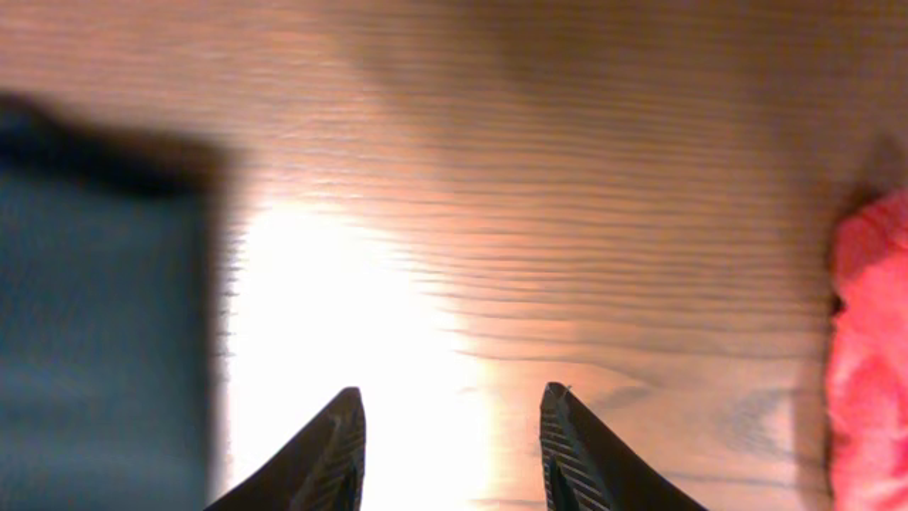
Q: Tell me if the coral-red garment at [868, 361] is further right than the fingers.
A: Yes.
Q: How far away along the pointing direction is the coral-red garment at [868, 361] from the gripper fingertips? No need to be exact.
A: 10 cm.
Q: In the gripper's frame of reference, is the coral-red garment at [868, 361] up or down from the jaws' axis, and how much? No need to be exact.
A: Down 6 cm.
